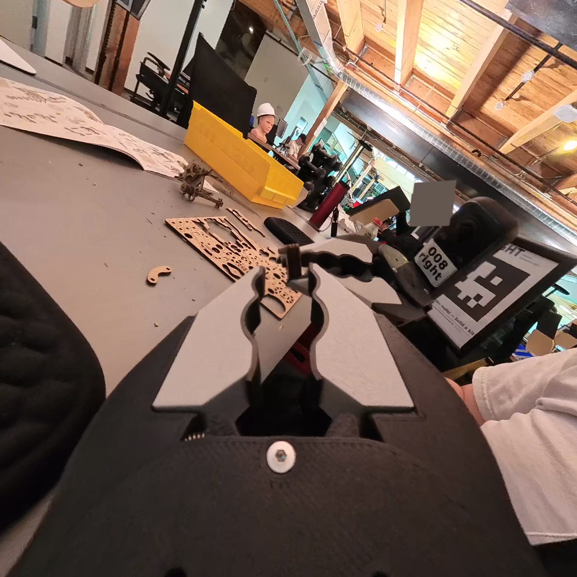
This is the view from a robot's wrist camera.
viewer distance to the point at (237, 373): 72 mm.
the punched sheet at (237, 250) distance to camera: 345 mm.
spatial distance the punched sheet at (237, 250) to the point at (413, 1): 5148 mm.
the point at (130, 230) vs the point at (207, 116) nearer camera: The point at (130, 230).
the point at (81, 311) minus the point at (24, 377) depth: 53 mm.
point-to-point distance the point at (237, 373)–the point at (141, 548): 38 mm.
